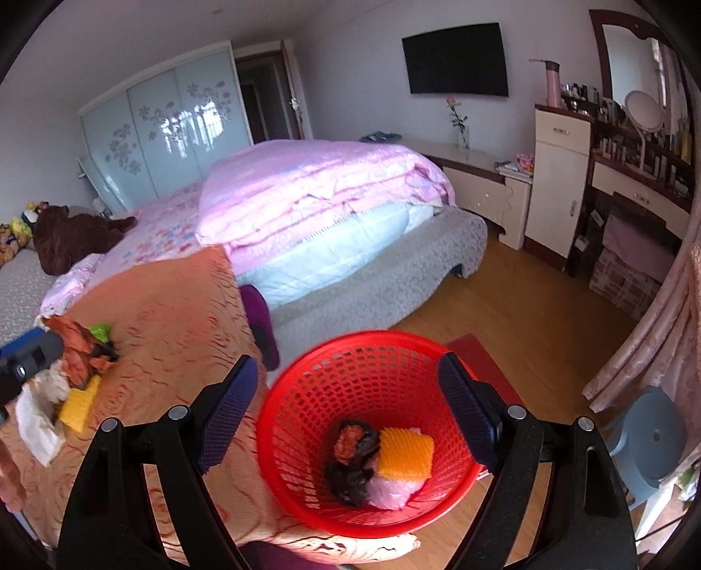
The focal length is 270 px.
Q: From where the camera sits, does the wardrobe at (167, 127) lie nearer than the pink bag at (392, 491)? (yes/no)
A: no
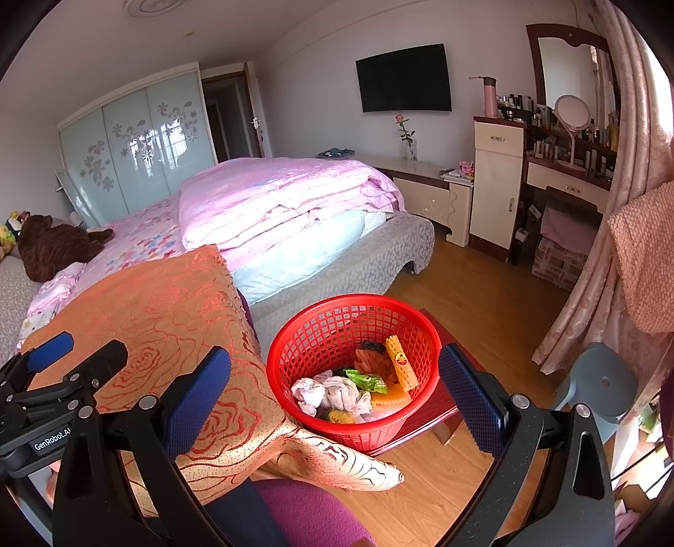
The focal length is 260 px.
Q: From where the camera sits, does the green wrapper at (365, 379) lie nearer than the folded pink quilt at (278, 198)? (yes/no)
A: yes
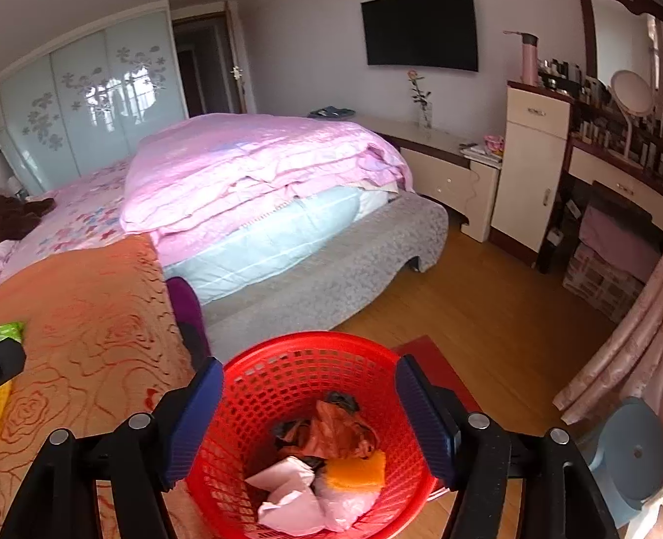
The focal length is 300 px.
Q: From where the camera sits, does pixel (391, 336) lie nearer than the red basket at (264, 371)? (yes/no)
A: no
